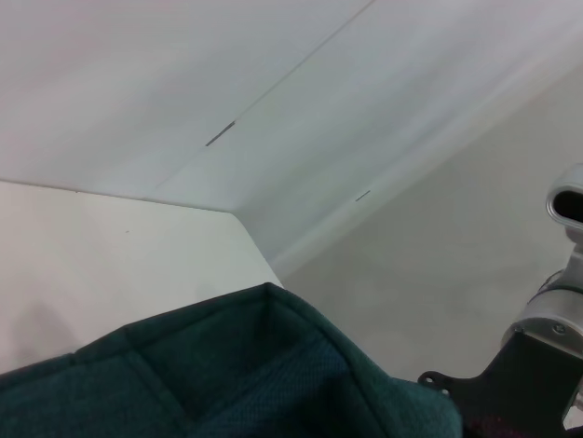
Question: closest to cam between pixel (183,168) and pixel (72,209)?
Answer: pixel (72,209)

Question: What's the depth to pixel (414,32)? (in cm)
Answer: 68.1

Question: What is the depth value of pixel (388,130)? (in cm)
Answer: 97.0

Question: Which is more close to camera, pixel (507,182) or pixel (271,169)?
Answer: pixel (271,169)

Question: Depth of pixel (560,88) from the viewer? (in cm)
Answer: 137.8

